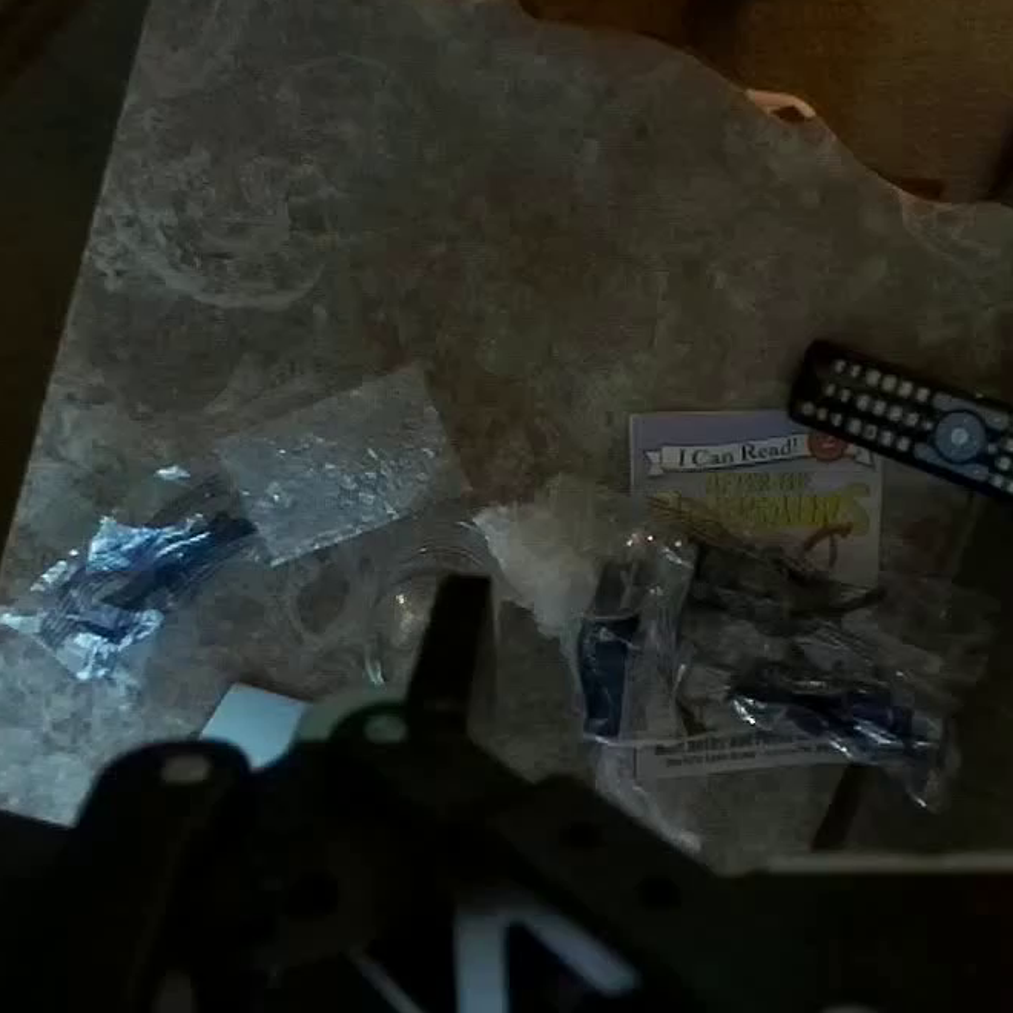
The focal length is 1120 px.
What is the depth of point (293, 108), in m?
0.618
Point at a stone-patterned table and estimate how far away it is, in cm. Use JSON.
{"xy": [524, 247], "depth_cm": 64.2}
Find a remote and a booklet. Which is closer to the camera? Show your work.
Remote: pixel (995, 444), depth ≈ 58.3 cm
Booklet: pixel (766, 467), depth ≈ 67.4 cm
Compare the depths: 58.3 < 67.4
Answer: remote
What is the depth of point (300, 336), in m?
0.648
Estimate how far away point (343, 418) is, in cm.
65.8
